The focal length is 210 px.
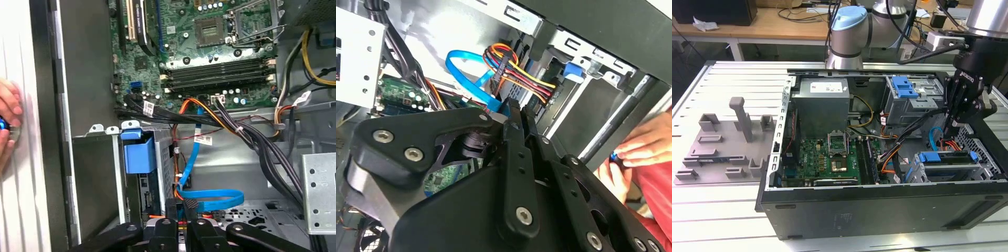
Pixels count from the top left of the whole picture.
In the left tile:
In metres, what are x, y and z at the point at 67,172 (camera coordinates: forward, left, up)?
(0.191, 0.092, -0.041)

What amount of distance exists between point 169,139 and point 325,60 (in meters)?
0.248

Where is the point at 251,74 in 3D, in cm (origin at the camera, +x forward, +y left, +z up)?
(29.6, -12.0, 7.6)

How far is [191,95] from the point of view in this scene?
0.311 metres

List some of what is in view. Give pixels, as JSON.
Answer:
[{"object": "blue data cable", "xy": [220, 204]}]

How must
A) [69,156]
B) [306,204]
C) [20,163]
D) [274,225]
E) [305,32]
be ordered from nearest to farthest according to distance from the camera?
[306,204] < [69,156] < [274,225] < [305,32] < [20,163]

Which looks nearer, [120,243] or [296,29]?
[120,243]

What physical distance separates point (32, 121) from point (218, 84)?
35.4 centimetres

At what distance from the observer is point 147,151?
188 mm

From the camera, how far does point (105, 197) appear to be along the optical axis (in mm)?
280

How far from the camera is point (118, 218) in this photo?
28.3cm

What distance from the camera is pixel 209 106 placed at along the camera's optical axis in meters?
0.303

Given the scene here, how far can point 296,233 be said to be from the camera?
0.754ft

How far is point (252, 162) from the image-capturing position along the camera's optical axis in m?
0.318

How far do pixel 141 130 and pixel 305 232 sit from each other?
0.217 m

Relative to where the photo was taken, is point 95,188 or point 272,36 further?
point 272,36

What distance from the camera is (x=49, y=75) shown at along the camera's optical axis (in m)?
0.187

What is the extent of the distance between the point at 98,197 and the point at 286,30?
0.325 meters
